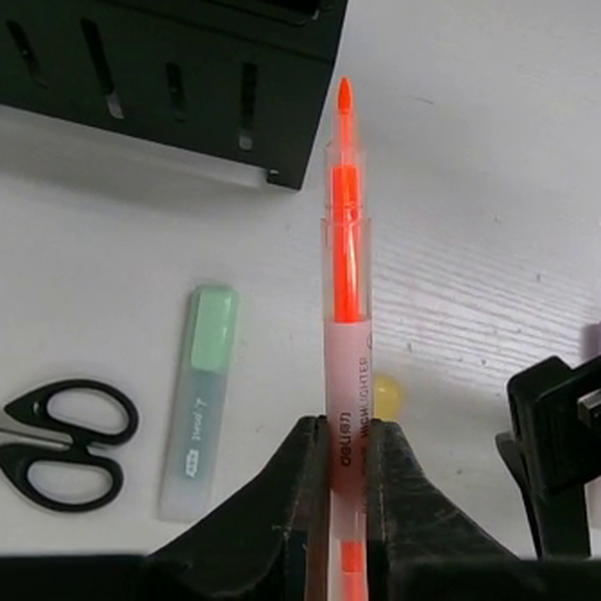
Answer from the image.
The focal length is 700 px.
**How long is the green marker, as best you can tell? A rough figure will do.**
Best guess, 12 cm.

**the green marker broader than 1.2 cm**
yep

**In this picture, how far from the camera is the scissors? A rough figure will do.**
Looks like 34 cm.

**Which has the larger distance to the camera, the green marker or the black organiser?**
the green marker

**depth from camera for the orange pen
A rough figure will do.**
That's 13 cm.

